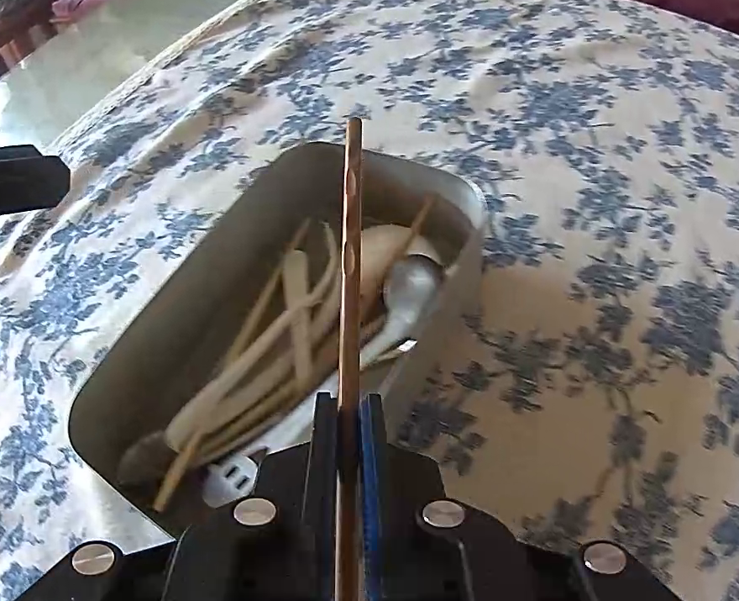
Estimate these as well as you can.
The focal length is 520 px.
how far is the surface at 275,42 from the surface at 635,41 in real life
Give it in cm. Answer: 37.6 centimetres or so.
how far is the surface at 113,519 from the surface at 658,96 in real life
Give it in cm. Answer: 49.5 centimetres or so.
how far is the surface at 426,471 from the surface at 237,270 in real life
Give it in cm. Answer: 20.5 centimetres or so.
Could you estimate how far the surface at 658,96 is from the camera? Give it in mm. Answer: Depth: 370 millimetres.
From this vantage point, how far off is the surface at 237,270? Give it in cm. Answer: It's about 27.8 centimetres away.
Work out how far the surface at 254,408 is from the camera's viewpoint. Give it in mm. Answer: I'd say 240 millimetres.
